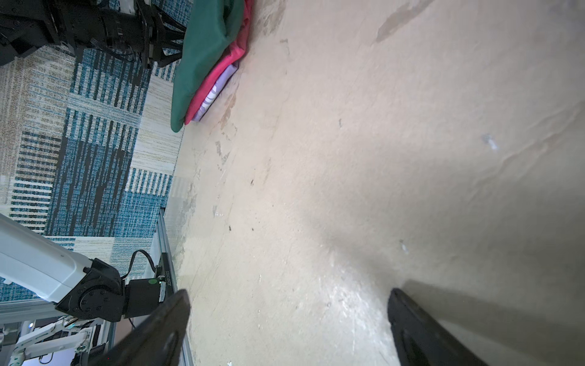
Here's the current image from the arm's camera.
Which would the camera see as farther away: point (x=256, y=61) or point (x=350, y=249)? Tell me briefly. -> Farther: point (x=256, y=61)
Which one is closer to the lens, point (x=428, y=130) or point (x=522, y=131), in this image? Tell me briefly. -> I'd say point (x=522, y=131).
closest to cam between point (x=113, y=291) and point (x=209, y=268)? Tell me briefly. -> Point (x=209, y=268) is closest.
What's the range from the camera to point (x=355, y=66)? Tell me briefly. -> 5.5 inches.
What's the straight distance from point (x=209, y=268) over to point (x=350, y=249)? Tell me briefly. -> It comes to 8.8 inches.
